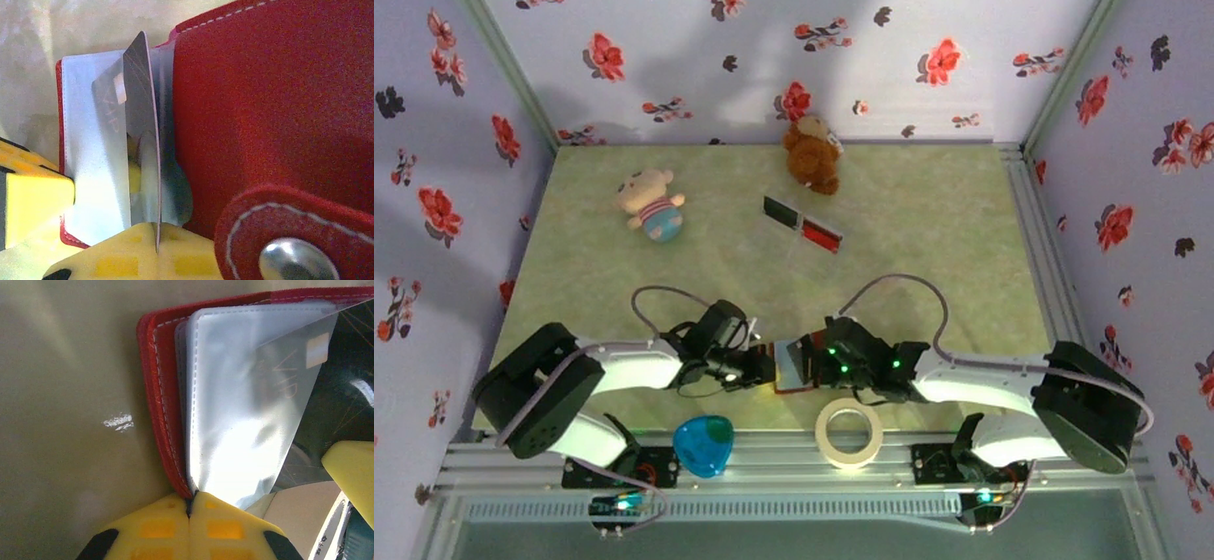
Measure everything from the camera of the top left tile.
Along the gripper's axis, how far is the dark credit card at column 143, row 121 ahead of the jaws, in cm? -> 2.0 cm
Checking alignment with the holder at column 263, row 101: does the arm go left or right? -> Right
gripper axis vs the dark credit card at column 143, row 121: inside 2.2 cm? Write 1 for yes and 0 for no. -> 0
